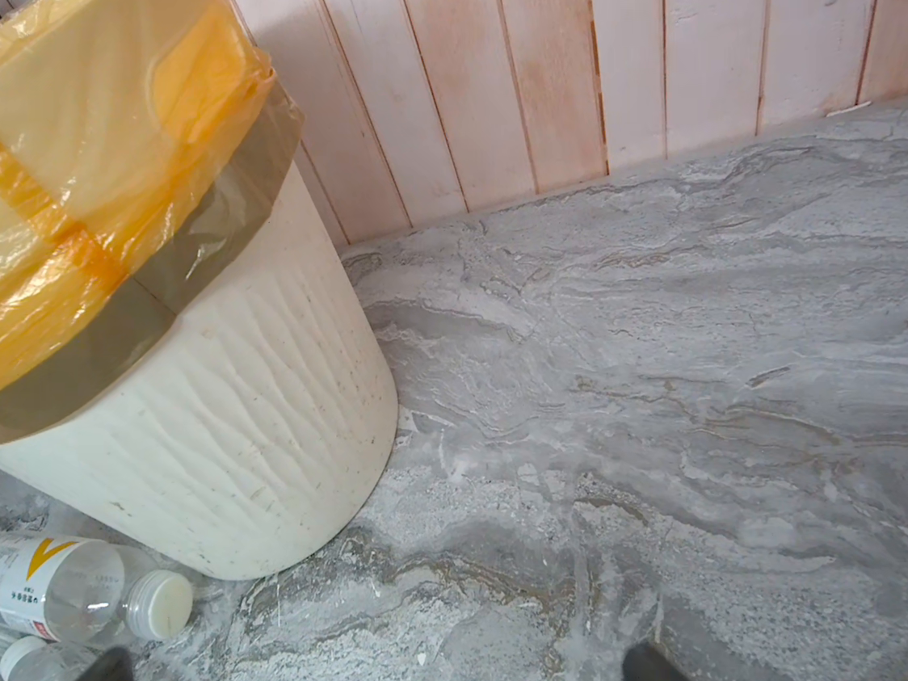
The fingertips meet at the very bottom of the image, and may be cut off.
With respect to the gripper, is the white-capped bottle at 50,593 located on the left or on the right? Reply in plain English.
Looks like left.
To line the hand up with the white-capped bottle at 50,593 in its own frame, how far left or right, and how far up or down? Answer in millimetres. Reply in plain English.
The gripper should go 216 mm left and 206 mm down.
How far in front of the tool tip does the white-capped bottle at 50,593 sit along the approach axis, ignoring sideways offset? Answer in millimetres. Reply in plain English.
204 mm along the approach axis.
